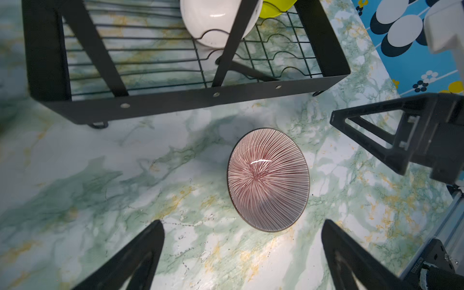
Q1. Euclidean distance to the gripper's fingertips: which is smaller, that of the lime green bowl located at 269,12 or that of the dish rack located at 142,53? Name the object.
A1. the dish rack

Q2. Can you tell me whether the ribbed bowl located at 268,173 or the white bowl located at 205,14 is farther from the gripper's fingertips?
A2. the white bowl

